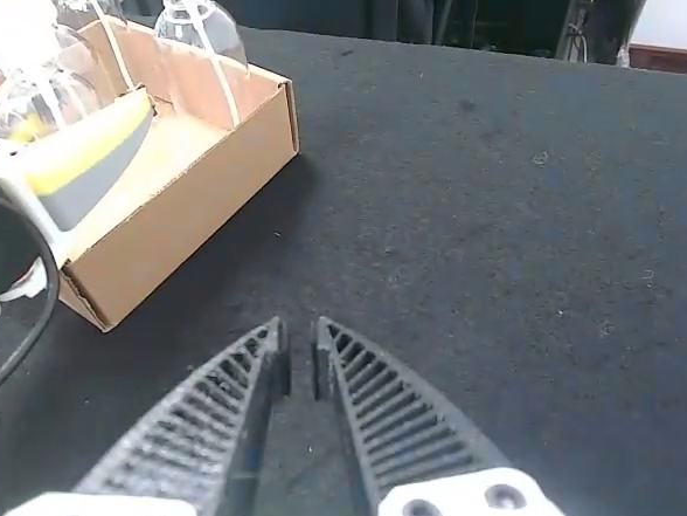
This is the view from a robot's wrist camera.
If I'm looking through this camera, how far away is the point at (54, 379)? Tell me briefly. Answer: Its depth is about 227 millimeters.
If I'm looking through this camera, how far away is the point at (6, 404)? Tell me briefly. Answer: Its depth is about 222 millimeters.
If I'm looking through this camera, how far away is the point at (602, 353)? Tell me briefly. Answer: Its depth is about 222 millimeters.
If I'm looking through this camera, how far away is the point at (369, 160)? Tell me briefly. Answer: Its depth is about 297 millimeters.
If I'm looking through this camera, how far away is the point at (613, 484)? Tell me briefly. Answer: Its depth is about 192 millimeters.
